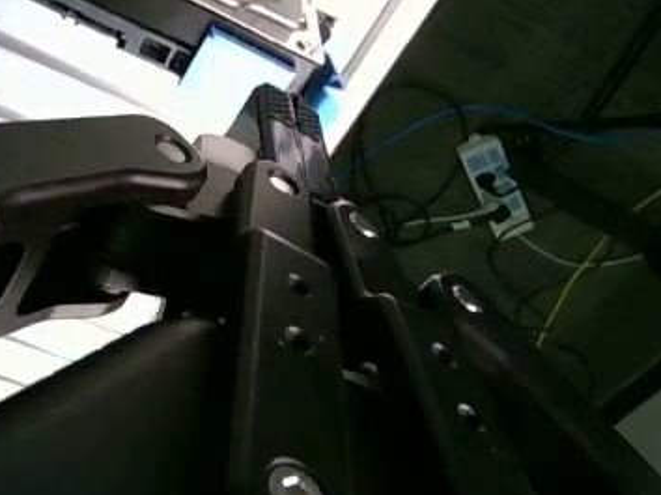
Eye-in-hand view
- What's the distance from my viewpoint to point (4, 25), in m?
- I'd estimate 0.335 meters.
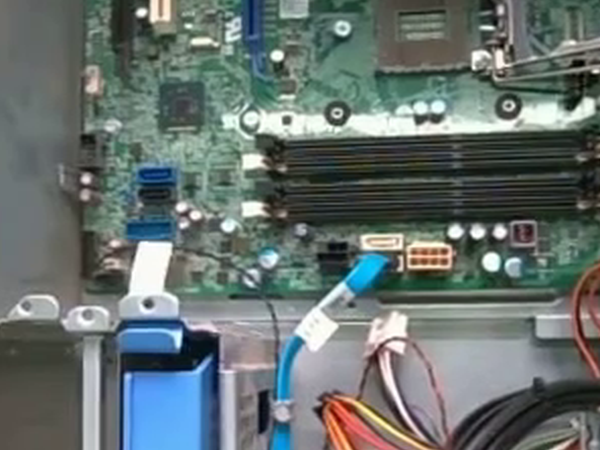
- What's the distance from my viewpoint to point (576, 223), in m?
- I'd estimate 0.352 meters.
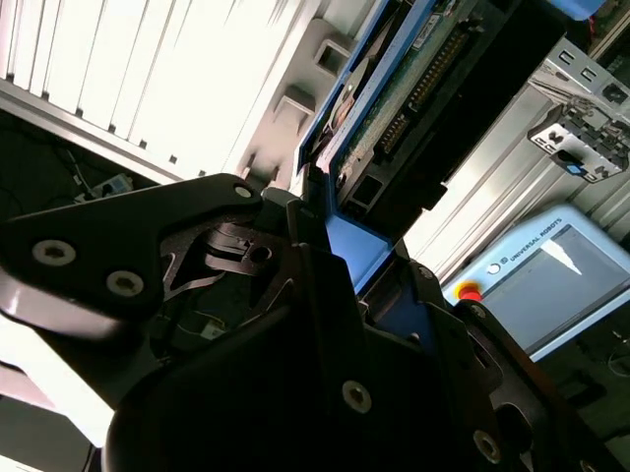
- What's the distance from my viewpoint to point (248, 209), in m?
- I'd estimate 0.106 meters.
